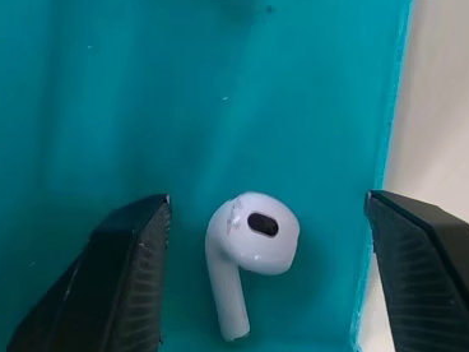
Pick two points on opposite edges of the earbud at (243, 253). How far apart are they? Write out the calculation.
Physical span: about 2.6 cm
Opposite edges: (214, 299), (277, 200)
Span in pixels = sqrt((277 - 214)^2 + (299 - 200)^2) = 117 px
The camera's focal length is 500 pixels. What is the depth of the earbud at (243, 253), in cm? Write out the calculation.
Distance from the camera = focal length * physical span / span in pixels = 500 * 2.6 / 117 = 11.1 cm
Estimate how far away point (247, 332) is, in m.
0.115
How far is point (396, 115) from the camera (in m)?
0.116
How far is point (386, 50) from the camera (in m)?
0.118
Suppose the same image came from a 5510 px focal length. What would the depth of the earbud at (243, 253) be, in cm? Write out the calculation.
Distance from the camera = focal length * physical span / span in pixels = 5510 * 2.6 / 117 = 122.4 cm
